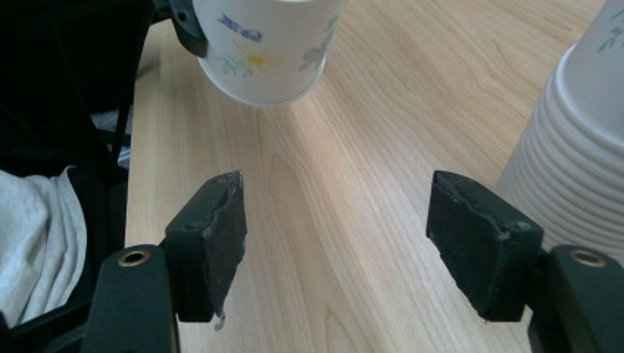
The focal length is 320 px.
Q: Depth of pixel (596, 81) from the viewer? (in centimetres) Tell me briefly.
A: Pixel (596, 81) is at a depth of 9.8 cm.
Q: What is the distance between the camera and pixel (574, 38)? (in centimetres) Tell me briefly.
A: From where the picture was taken, pixel (574, 38) is about 27.4 cm away.
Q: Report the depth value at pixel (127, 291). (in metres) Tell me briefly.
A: Pixel (127, 291) is at a depth of 0.059 m.
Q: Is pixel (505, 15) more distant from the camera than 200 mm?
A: Yes.
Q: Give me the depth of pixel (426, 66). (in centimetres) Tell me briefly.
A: From the viewpoint of this photo, pixel (426, 66) is 28.7 cm away.
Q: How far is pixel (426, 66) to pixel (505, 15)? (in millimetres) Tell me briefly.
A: The Euclidean distance from pixel (426, 66) to pixel (505, 15) measures 107 mm.
